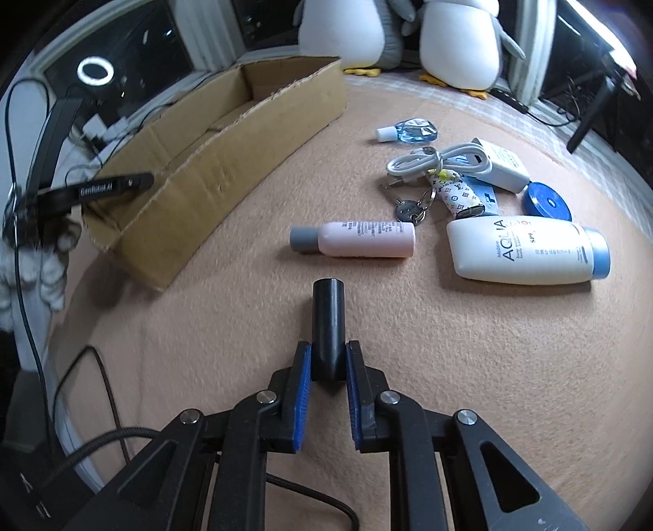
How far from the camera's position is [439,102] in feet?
0.76

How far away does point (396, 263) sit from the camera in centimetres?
14.6

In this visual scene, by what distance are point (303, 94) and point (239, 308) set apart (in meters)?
0.17

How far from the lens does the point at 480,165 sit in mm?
133

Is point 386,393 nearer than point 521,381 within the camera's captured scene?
Yes

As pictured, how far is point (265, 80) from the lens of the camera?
9.30 inches

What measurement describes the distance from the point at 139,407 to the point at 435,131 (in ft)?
1.07

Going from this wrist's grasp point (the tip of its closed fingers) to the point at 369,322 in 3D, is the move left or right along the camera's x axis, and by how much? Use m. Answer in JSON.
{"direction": "right", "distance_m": 0.021}

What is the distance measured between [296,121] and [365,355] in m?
0.18

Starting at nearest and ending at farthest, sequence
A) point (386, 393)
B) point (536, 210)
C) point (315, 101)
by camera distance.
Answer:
point (386, 393), point (536, 210), point (315, 101)

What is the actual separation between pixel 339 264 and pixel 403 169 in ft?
0.27

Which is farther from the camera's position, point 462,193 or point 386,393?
point 462,193

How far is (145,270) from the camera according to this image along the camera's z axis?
0.430 ft

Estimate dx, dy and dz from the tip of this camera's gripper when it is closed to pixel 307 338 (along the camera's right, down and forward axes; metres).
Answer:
(-0.012, -0.007, 0.005)

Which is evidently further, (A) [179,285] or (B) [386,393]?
(A) [179,285]

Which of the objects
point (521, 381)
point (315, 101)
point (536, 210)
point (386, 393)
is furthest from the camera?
point (315, 101)

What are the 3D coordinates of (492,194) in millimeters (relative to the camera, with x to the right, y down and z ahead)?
(124, -68, 153)

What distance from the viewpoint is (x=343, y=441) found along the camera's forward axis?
0.11 meters

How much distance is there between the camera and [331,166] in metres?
0.19

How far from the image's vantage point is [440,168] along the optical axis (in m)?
0.14

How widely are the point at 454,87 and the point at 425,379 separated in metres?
0.40

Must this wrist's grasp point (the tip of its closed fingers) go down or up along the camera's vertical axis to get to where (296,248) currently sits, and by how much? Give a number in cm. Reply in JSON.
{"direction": "up", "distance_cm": 5.7}

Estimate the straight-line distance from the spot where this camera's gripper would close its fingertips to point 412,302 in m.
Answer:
0.05

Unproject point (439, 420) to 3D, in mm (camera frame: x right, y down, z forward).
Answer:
(37, 45, 69)

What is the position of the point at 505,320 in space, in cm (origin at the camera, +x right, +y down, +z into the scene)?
(10.5, 2.2, 12.2)

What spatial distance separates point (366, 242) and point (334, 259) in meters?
0.03

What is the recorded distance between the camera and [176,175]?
0.11 metres
